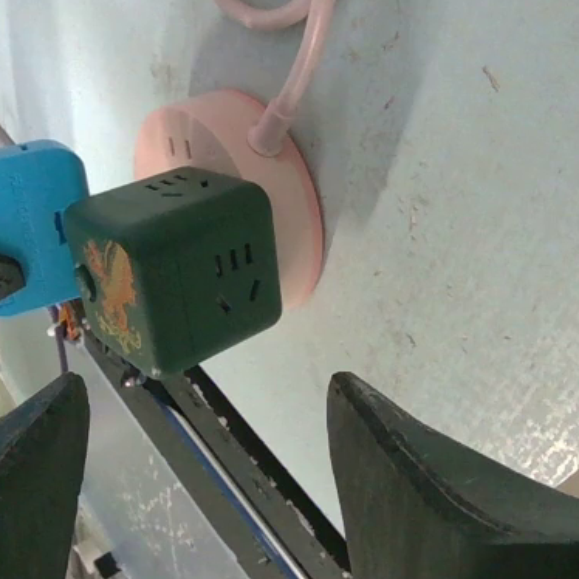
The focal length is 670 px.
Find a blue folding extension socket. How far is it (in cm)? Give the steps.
Location: (8, 188)
Edges: (3, 149), (42, 307)
Apparent size = √((42 - 3)² + (307 - 149)²) = 163 px
Real size ≈ 6.5 cm
Distance = focal length × real size / apparent size = 670 × 6.5 / 163 = 26.7 cm
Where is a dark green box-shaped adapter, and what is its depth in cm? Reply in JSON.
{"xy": [172, 237], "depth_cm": 20.3}
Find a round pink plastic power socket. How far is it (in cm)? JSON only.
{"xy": [195, 132], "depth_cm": 25.7}
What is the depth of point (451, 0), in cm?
18.0
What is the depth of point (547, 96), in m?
0.168
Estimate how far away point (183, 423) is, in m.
0.465
